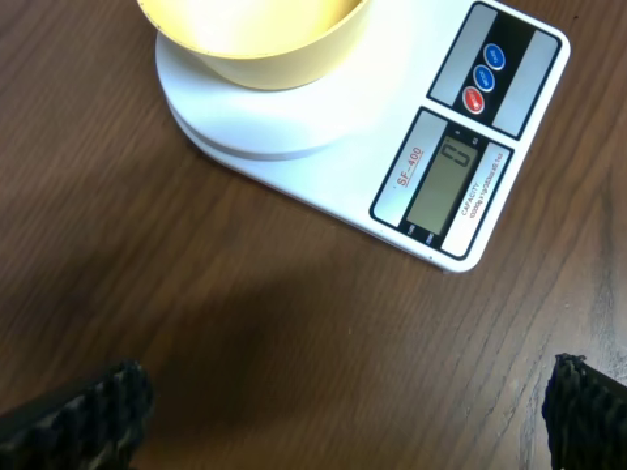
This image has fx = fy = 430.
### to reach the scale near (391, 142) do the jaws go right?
yes

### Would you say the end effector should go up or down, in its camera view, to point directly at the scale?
up

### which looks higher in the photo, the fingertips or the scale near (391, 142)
the scale near (391, 142)

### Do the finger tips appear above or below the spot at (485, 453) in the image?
above

